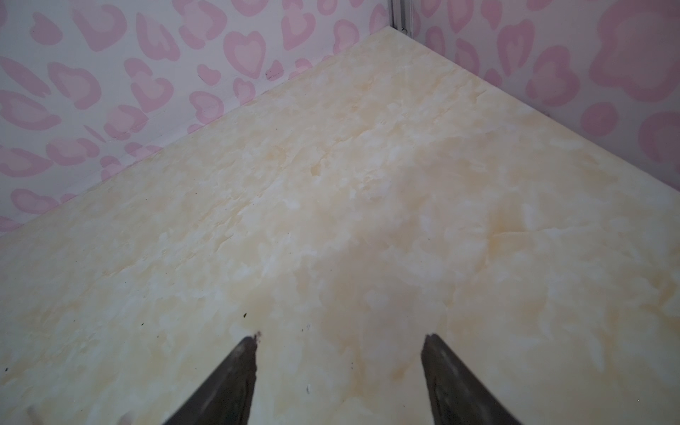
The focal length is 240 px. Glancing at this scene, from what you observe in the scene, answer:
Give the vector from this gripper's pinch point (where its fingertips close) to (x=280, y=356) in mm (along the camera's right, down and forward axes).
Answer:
(-47, 62, 106)

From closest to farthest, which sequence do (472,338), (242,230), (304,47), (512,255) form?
1. (472,338)
2. (512,255)
3. (242,230)
4. (304,47)

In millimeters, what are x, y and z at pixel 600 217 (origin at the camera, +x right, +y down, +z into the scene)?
(207, 3, 188)

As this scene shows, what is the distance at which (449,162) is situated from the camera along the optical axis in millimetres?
254

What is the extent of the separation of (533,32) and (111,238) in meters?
0.618

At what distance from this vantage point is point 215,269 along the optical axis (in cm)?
26.6

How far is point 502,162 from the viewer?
236 mm

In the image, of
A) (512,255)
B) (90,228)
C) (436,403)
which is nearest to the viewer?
(436,403)

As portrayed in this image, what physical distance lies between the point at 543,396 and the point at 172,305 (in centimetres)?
32.6

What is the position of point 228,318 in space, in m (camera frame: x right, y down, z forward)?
(-0.107, 0.095, 0.232)

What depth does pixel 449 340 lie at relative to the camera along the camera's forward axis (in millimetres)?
174

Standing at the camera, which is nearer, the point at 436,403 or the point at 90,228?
the point at 436,403

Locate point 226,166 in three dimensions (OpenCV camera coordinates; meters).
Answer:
(-0.169, -0.066, 0.361)

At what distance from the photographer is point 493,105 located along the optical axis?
0.277m

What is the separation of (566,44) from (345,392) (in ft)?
1.283

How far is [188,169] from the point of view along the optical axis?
1.268ft

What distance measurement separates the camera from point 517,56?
31.3cm

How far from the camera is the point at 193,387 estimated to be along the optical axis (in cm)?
20.6

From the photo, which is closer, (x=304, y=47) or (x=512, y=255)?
(x=512, y=255)

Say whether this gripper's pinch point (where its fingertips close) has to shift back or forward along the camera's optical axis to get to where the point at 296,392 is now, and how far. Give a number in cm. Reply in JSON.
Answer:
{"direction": "forward", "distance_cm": 8.9}

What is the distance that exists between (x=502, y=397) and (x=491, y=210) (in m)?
0.133

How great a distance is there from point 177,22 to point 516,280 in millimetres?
542

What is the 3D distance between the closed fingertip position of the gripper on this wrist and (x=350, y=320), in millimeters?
111

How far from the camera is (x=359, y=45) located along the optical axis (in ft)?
1.454

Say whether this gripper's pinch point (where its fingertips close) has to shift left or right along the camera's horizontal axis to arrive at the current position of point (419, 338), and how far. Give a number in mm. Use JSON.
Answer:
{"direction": "right", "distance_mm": 63}

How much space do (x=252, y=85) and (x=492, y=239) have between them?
0.476 metres

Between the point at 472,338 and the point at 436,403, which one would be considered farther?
the point at 472,338
